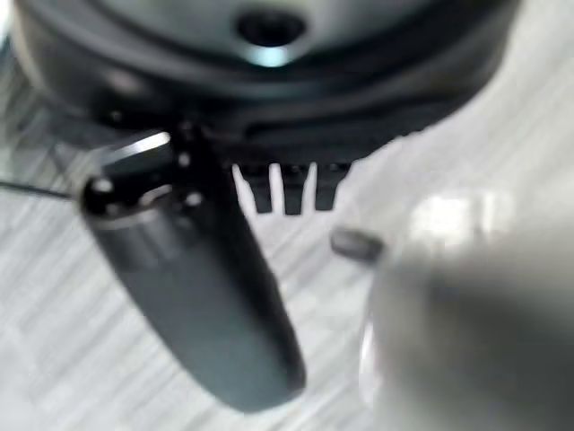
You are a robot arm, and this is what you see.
Which is more close to camera, the spot at pixel (234, 185) or the spot at pixel (65, 308)? spot at pixel (234, 185)
The spot at pixel (230, 377) is how far from the camera (inches)? 2.5
Work out how far the spot at pixel (266, 353) is from the camera's viewpoint. Use inches. 2.6
Can you see whether the spot at pixel (51, 321) or the spot at pixel (467, 57) is farther from the camera? spot at pixel (51, 321)
How far is the spot at pixel (274, 319) from me, looking through this camera (inches)? 2.7
How far do you reckon the spot at pixel (51, 321) is from the spot at pixel (266, 353) (inches)? 43.1
Between the spot at pixel (230, 377) and the spot at pixel (65, 308), how far is it (inches)? 40.2
